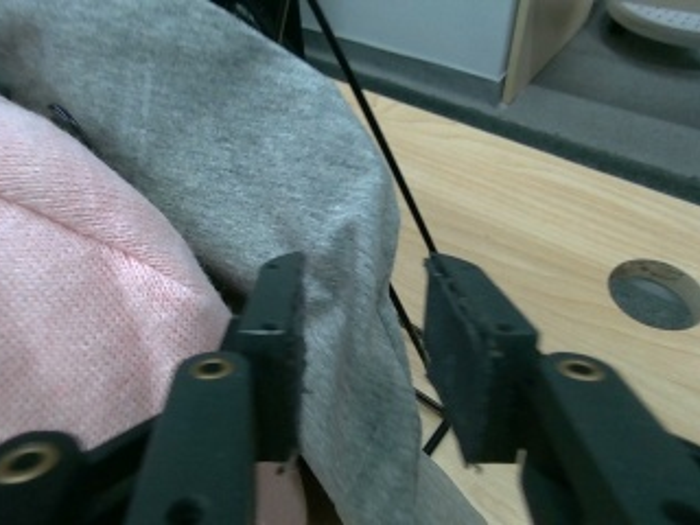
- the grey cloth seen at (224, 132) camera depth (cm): 13.7
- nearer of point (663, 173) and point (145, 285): point (145, 285)
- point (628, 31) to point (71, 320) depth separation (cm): 149.2
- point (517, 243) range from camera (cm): 30.9
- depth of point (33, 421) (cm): 8.6
